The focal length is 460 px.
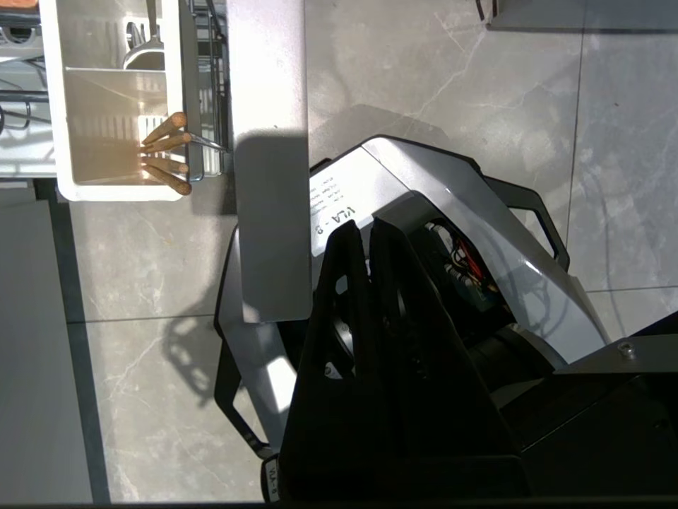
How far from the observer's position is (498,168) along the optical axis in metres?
0.918

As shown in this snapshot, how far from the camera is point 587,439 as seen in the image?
0.301m

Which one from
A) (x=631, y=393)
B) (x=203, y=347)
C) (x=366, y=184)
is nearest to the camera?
(x=631, y=393)

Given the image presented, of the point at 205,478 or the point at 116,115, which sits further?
the point at 205,478

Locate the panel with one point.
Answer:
[269,142]

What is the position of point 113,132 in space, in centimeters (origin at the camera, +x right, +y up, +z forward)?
(-16.5, 8.9, 32.8)

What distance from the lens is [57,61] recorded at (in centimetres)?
28.6

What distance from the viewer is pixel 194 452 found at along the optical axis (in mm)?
960

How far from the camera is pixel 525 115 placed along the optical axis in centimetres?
90.0

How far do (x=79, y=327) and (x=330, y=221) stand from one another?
58.9cm

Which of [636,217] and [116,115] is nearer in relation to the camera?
[116,115]

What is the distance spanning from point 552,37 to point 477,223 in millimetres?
471

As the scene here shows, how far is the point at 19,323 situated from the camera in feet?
1.972

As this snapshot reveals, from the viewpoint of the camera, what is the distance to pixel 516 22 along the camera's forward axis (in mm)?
833

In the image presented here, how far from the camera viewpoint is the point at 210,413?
0.945 meters

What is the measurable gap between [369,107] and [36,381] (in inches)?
28.24

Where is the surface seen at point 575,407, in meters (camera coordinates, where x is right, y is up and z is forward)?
(0.157, -0.102, 0.306)

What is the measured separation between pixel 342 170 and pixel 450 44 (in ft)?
1.301
